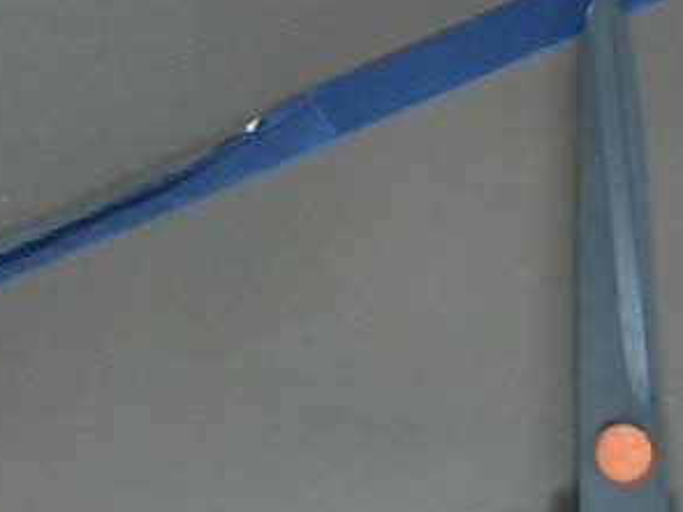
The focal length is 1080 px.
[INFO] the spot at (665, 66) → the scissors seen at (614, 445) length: 0.067m.
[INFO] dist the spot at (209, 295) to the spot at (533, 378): 0.059m.
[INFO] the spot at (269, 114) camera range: 0.188m.
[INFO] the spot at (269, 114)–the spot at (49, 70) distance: 0.038m.
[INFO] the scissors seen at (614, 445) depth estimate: 0.183m.
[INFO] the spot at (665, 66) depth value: 0.182m.
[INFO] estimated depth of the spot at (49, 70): 0.190m.
